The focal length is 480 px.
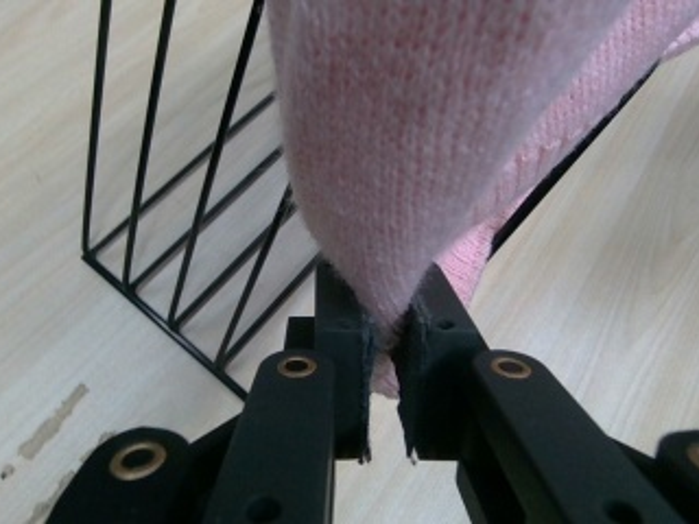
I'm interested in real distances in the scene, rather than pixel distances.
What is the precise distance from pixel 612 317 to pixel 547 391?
9.80 inches

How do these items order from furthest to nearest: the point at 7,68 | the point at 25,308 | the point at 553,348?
the point at 7,68
the point at 553,348
the point at 25,308

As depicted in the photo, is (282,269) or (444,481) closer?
(444,481)

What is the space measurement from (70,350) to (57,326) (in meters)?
0.015

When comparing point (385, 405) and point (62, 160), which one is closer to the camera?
point (385, 405)

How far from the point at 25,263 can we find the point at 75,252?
25 millimetres

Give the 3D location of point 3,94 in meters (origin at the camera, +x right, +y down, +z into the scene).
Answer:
(-0.216, -0.104, 0.285)

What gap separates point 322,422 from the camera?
0.060 m

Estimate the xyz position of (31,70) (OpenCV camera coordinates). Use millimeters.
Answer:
(-204, -123, 294)

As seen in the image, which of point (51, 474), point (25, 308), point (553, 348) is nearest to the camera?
point (51, 474)

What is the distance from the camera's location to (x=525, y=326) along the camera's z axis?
0.892ft

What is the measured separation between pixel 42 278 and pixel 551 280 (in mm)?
285

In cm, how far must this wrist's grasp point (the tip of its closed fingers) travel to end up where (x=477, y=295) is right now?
17.5

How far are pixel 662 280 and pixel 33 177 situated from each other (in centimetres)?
38.1

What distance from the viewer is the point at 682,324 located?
286mm

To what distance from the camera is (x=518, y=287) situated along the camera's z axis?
0.923 feet

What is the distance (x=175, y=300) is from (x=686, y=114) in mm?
377

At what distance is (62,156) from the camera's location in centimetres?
27.5

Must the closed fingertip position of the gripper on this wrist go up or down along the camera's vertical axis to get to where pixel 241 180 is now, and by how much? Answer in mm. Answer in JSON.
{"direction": "up", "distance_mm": 57}

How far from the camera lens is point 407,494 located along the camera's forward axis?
0.753 feet

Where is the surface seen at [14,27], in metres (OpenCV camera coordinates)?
(-0.223, -0.156, 0.305)

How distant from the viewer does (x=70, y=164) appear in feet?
0.897

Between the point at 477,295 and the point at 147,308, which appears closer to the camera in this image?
the point at 147,308

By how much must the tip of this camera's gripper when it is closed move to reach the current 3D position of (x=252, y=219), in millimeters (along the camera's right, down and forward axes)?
(-62, -32, 161)

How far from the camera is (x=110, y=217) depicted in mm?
264

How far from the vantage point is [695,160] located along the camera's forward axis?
1.111 feet

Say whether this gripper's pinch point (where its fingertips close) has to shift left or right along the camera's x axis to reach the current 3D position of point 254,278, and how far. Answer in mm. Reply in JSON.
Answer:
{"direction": "left", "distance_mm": 47}
